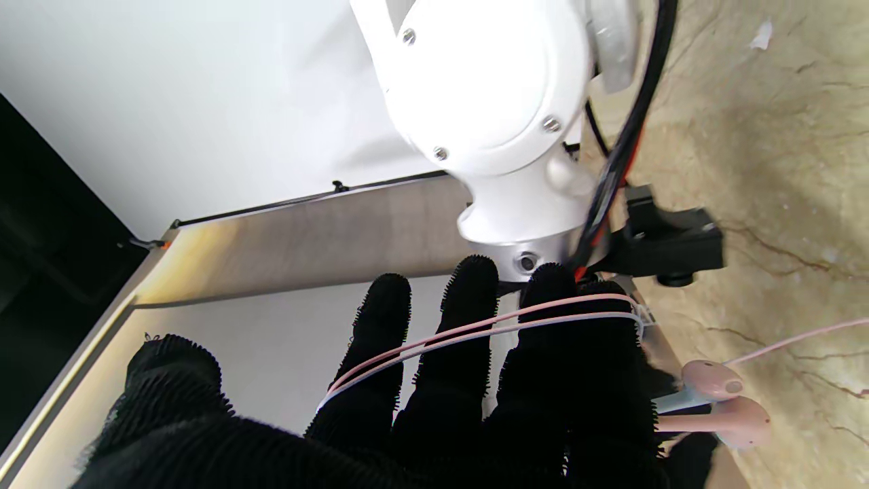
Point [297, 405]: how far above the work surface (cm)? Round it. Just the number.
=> 58
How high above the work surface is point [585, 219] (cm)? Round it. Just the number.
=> 19
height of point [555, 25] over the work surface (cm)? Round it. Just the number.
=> 20
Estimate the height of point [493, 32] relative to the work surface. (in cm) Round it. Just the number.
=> 22
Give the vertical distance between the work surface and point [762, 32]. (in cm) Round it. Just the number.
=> 0
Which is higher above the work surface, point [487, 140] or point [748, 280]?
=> point [487, 140]
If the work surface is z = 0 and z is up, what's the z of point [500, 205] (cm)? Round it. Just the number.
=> 23
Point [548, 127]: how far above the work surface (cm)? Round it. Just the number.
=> 21
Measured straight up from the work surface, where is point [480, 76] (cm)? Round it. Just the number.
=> 23
